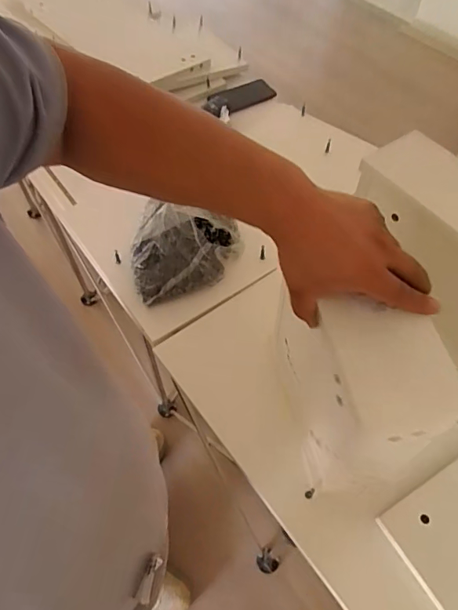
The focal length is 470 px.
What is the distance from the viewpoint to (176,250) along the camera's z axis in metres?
0.815

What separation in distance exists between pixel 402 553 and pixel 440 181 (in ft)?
1.562

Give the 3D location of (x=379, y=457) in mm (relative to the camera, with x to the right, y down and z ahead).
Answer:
(191, 194, 593)

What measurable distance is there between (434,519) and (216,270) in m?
0.499

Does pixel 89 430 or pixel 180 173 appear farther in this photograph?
pixel 180 173

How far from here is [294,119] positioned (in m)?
1.104

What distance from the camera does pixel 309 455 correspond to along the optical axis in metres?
0.630

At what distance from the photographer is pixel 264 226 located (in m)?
0.439

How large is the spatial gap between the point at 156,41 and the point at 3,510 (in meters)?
1.518

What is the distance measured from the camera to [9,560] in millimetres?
283

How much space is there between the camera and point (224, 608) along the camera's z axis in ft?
4.111

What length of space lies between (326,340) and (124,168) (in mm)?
258

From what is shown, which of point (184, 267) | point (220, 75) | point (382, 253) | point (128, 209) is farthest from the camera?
point (220, 75)

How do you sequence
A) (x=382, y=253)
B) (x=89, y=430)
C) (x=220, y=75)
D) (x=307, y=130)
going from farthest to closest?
1. (x=220, y=75)
2. (x=307, y=130)
3. (x=382, y=253)
4. (x=89, y=430)

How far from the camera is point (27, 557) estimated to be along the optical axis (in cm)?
29.9

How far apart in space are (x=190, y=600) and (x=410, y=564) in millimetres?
899

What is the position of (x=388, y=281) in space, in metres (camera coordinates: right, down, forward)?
(0.150, -0.022, 0.436)

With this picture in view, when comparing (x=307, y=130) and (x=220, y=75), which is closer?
(x=307, y=130)

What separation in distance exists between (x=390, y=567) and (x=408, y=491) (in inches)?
3.84

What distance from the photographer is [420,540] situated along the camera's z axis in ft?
1.951

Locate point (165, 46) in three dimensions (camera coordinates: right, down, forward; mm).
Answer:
(-200, -808, 1455)

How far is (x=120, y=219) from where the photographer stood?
97.2 centimetres
